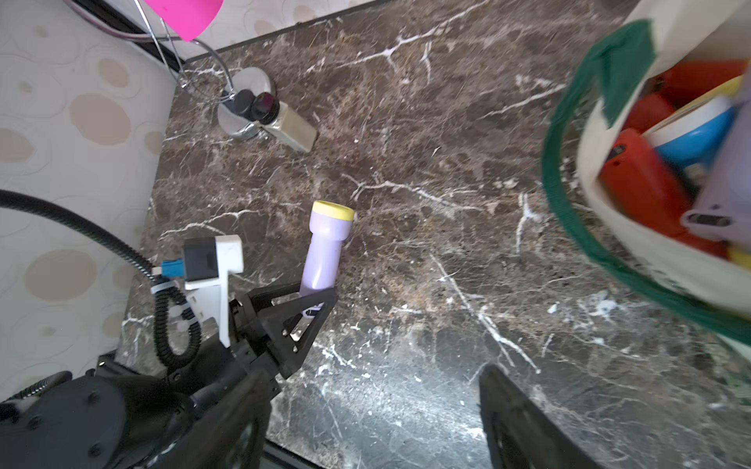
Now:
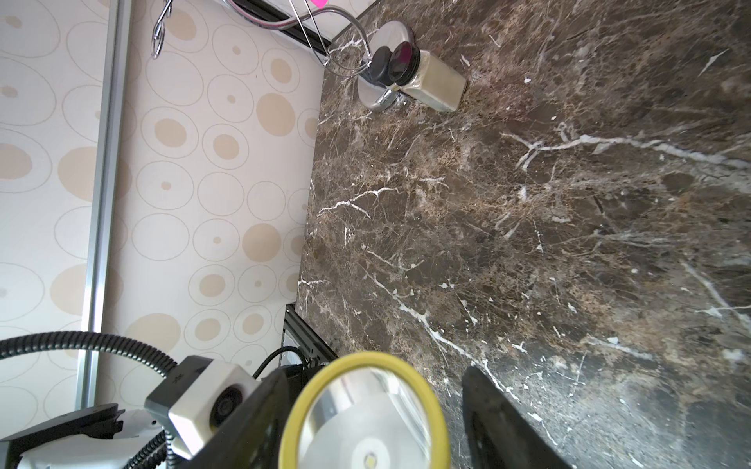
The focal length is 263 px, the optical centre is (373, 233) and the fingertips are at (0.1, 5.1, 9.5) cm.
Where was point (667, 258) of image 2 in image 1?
[424, 253]
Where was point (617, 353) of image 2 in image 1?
[406, 314]
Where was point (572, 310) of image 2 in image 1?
[384, 292]
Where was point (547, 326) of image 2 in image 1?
[371, 307]
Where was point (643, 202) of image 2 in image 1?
[414, 222]
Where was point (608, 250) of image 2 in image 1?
[400, 251]
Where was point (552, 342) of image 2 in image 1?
[374, 317]
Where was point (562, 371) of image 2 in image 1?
[380, 335]
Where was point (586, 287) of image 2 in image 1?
[391, 276]
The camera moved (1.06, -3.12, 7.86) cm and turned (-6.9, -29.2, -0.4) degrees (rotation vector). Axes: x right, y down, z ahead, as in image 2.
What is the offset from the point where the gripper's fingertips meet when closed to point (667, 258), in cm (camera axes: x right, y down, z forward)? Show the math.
In image 1: (424, 253)
Lens distortion: small
Corrected for the turn = (424, 253) rotated by (6.9, 29.2, 0.4) degrees = (595, 223)
Disparity in x = 595 - 667 = -72 px
Pixels from centre = 595 - 373 = 222 px
Depth = (focal length * move right - pixels from centre * move ahead) / disparity = (263 * 1.06 - 222 * 7.86) / (-72) = (278.78 - 1744.92) / (-72) = -1466.14 / (-72) = 20.4 cm
Right of the camera = (x - centre x) * depth / focal length = (667 - 373) * 20.4 / 263 = 22.8 cm
Down from the camera = (y - centre y) * depth / focal length = (258 - 233) * 20.4 / 263 = 1.9 cm
Offset = (right, down, depth) - fingertips = (22.8, 1.9, 20.4) - (0.1, 5.1, 9.5) = (22.7, -3.2, 10.9) cm
Between the fingers? no
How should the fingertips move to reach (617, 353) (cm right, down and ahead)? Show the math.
In image 1: (406, 314)
Lens distortion: small
Corrected for the turn = (406, 314) rotated by (6.9, 29.2, 0.4) degrees = (562, 295)
Disparity in y = 295 - 353 = -58 px
Pixels from centre = 295 - 233 = 62 px
Depth = (focal length * move down - pixels from centre * move ahead) / disparity = (263 * (-3.12) - 62 * 7.86) / (-58) = (-820.56 - 487.32) / (-58) = -1307.88 / (-58) = 22.5 cm
Right of the camera ≈ 20.9 cm
Down from the camera ≈ 9.7 cm
Offset = (right, down, depth) - fingertips = (20.9, 9.7, 22.5) - (0.1, 5.1, 9.5) = (20.8, 4.6, 13.0) cm
Between the fingers? no
